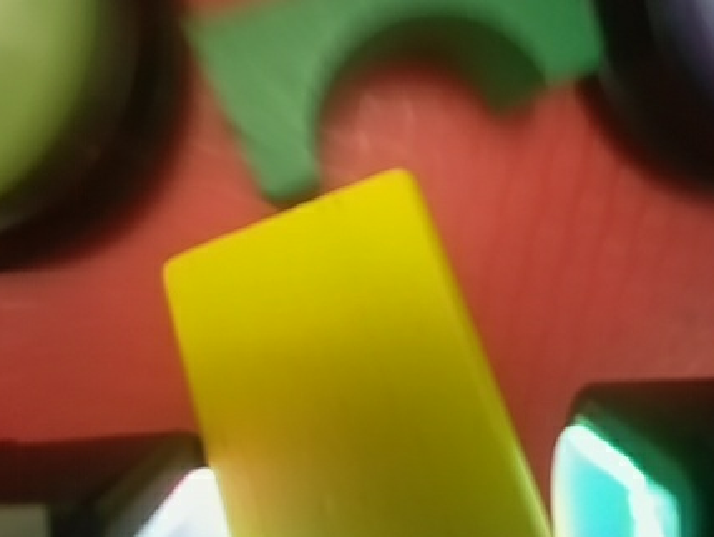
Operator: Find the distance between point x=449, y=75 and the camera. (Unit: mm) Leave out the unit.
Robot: 112
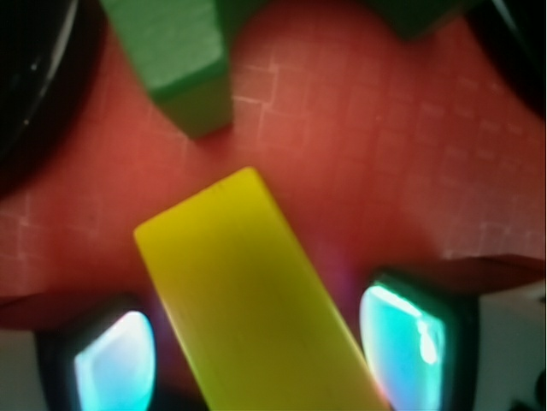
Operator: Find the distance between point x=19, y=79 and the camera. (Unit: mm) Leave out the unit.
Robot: 44
